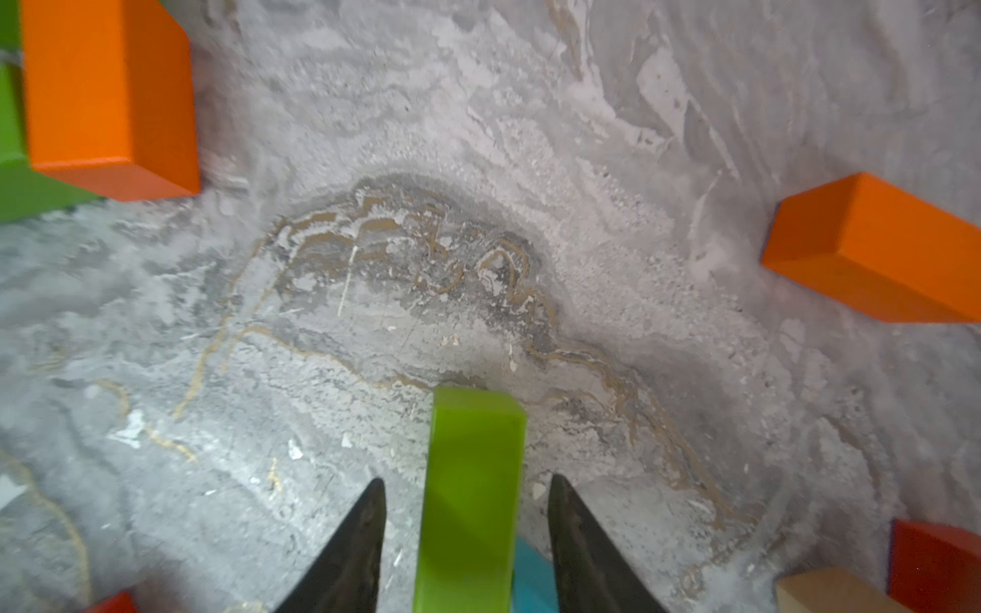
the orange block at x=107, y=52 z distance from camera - 10.4cm
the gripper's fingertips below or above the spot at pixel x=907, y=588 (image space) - above
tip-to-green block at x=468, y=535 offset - left 0.1cm, down 1.7cm and forward 0.1cm
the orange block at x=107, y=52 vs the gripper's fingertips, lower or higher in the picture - higher
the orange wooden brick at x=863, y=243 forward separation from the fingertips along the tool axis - 5.2cm
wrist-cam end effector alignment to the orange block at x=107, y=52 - left 11.1cm and up 10.5cm
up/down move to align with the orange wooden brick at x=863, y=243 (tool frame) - up 5.2cm
